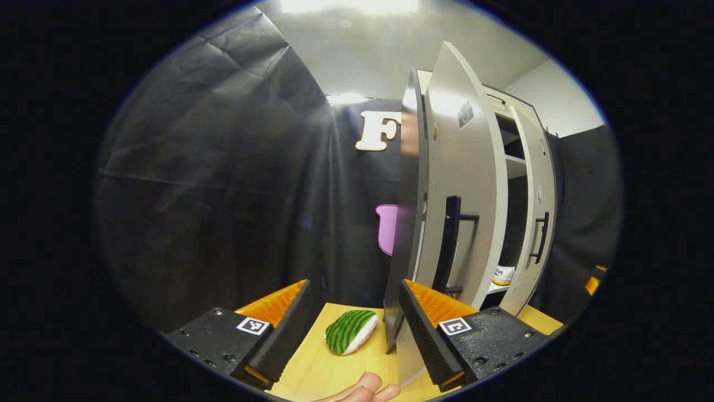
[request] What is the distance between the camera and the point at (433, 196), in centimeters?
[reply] 33.5 centimeters
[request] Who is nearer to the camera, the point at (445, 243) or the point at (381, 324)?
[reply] The point at (445, 243)
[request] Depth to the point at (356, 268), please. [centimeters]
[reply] 91.6 centimeters
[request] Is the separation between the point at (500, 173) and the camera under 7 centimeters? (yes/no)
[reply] No
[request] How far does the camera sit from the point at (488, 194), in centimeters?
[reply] 14.2 centimeters
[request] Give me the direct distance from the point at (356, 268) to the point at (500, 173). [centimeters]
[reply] 91.4 centimeters
